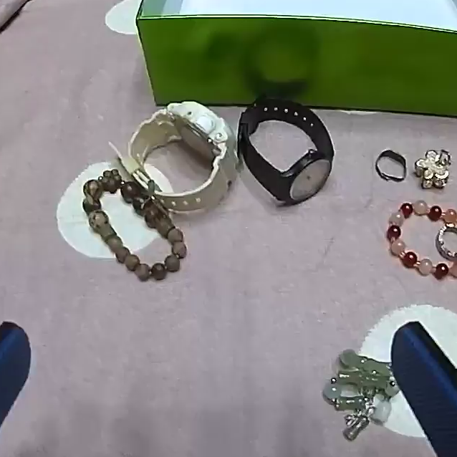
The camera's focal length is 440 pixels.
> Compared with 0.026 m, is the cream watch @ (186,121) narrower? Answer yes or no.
no
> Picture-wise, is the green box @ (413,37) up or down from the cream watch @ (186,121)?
up
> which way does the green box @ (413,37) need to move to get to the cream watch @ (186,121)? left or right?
left
